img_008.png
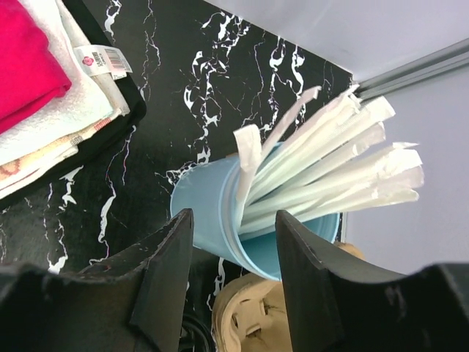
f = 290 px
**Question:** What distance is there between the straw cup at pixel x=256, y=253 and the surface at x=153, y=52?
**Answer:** about 256 millimetres

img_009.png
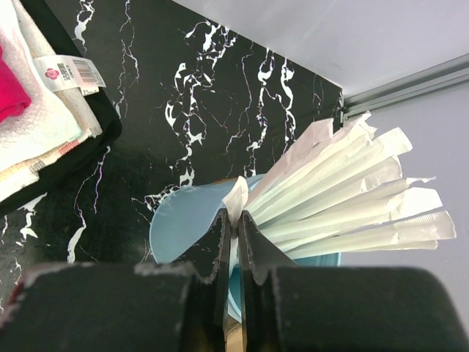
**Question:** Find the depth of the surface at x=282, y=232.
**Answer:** about 208 millimetres

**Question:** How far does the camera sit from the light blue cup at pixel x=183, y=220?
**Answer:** about 244 millimetres

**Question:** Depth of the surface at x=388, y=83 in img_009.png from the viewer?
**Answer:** about 453 millimetres

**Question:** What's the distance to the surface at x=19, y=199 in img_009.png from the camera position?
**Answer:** about 227 millimetres

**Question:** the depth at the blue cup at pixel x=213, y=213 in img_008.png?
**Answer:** about 224 millimetres

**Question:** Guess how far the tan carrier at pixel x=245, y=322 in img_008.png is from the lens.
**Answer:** about 339 millimetres

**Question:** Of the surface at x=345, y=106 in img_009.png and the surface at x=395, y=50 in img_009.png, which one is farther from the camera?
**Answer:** the surface at x=345, y=106 in img_009.png

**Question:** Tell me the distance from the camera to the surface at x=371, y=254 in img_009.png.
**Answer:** about 437 millimetres

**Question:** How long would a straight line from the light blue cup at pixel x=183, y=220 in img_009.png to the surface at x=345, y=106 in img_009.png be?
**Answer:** about 397 millimetres

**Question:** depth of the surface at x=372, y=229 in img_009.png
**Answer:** about 179 millimetres

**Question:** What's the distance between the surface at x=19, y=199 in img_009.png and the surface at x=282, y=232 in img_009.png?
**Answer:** about 210 millimetres

